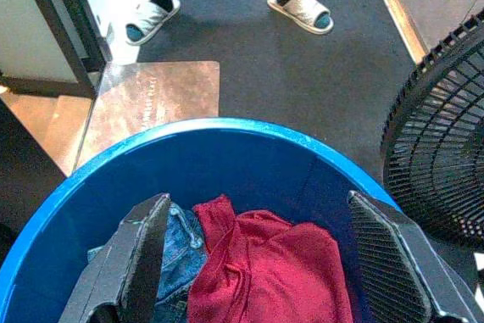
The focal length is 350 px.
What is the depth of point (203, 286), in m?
0.340
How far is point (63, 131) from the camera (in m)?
1.001
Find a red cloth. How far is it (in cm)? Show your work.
Pixel: (268, 298)
Opposite edges: (195, 281), (344, 281)
Size in pixels = 344 - 195 = 149 px
True size ≈ 14.1 cm
Depth = focal length * true size / size in pixels = 350 * 14.1 / 149 = 33.1 cm
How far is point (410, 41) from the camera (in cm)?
112.6
